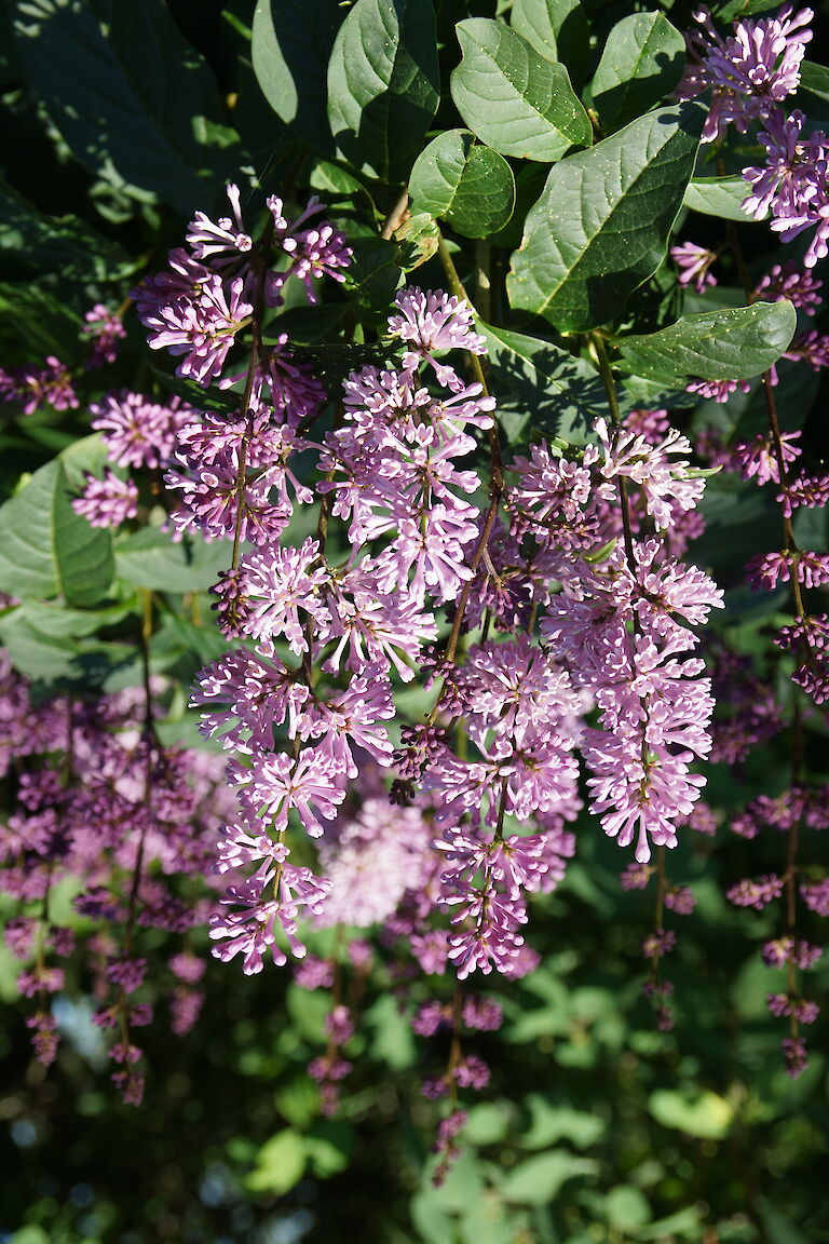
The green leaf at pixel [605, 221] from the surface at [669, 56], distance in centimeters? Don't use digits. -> Six centimetres
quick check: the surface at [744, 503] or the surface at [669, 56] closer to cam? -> The surface at [669, 56]
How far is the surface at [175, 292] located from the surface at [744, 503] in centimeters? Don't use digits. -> Thirty centimetres
